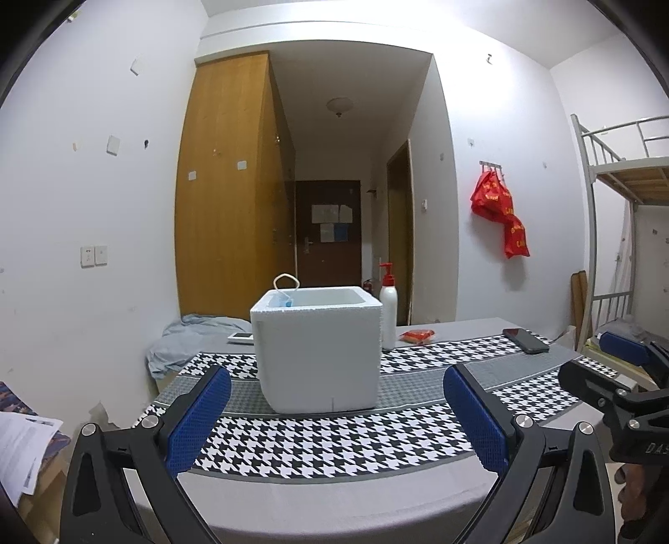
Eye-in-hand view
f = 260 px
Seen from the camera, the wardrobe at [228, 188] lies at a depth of 1.4 meters.
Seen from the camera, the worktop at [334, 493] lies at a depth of 0.2 meters.
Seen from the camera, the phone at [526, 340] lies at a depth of 0.5 meters.
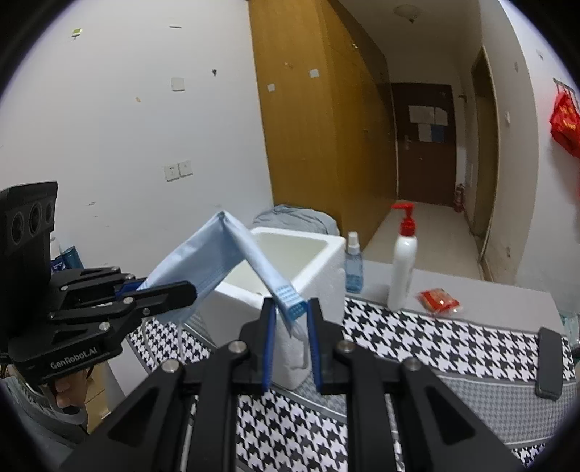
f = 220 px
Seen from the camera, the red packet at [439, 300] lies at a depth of 0.3 meters.
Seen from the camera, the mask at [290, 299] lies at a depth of 0.1 meters.
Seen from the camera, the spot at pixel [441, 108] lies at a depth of 2.3 meters.
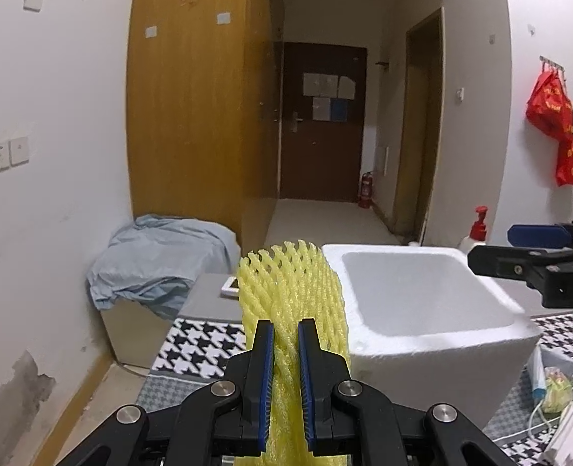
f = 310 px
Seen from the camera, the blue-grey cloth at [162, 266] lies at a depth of 1.1 meters.
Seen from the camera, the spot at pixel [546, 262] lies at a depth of 0.1 meters.
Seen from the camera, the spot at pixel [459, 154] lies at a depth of 1.7 meters.
